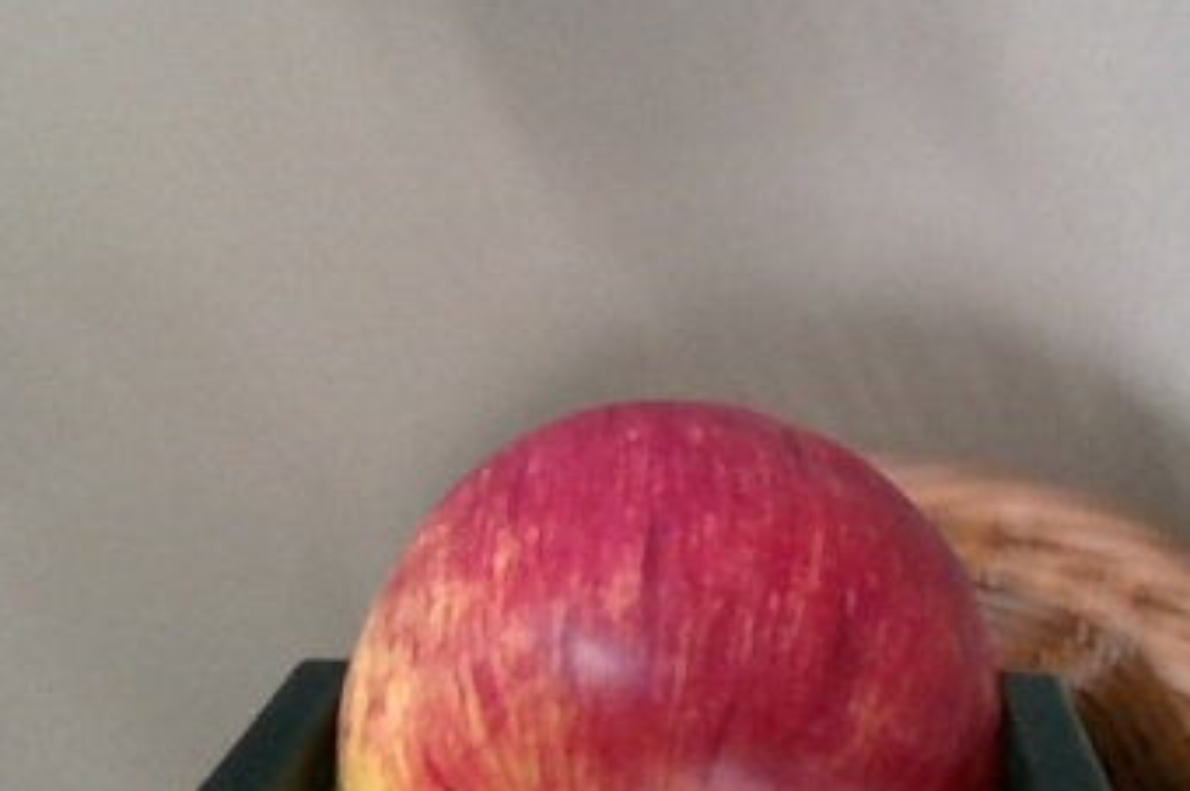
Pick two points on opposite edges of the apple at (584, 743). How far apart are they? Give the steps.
Physical size: about 6.6 cm
Opposite edges: (341, 743), (999, 743)
Apparent size = 999 - 341 = 658 px
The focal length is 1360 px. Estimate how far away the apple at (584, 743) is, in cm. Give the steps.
Depth = focal length * physical size / apparent size = 1360 * 6.6 / 658 = 13.6 cm
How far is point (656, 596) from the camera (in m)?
0.13
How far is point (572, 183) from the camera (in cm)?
33.3
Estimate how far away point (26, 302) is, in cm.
38.6
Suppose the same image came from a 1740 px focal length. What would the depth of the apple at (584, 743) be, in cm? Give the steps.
Depth = focal length * physical size / apparent size = 1740 * 6.6 / 658 = 17.5 cm
